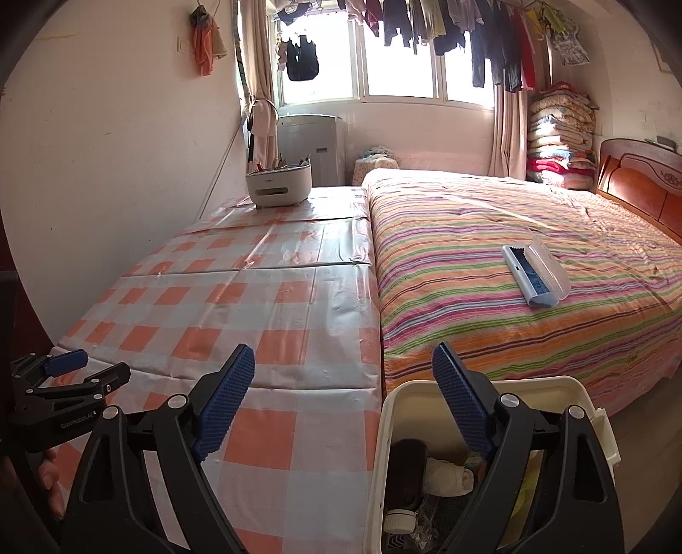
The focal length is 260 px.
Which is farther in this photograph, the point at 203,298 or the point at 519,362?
the point at 203,298

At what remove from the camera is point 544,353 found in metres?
0.25

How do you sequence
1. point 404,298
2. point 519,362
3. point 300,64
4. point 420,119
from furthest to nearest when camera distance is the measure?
point 420,119
point 300,64
point 404,298
point 519,362

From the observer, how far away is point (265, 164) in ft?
5.27

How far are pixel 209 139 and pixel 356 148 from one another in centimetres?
168.4

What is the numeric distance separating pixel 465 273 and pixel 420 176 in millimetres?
943

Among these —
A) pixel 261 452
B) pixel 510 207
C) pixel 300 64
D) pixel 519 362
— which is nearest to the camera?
pixel 261 452

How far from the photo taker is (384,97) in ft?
6.98

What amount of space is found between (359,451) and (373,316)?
0.577 feet

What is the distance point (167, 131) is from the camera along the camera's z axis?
75.2 cm

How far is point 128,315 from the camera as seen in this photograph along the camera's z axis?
33.5 cm

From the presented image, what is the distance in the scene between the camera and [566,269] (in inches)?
14.09

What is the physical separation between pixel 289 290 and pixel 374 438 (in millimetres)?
248

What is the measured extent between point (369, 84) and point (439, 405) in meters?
2.78

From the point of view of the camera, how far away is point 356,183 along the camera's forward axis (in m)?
2.26

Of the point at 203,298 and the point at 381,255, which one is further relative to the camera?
the point at 381,255

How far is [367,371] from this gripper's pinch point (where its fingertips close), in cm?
12.5

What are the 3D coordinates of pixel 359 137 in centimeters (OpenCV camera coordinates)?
(17.2, -141.9, 234.7)

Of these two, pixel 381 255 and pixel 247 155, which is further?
pixel 247 155

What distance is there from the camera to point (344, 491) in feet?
0.46

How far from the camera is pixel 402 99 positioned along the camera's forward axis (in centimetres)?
211.6

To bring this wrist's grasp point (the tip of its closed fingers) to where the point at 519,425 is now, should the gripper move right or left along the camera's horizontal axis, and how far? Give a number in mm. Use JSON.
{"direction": "right", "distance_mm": 52}

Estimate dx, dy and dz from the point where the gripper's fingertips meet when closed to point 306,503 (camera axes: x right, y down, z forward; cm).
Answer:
(-2.6, 11.9, 0.3)

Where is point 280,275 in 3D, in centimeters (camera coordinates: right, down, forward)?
(-9.9, -0.7, 41.4)

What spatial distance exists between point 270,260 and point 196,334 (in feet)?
0.68

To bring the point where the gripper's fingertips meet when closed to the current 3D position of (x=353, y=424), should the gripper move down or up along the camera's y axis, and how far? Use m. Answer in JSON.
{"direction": "down", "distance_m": 0.081}

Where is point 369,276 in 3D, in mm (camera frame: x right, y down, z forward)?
(42, -5, 400)
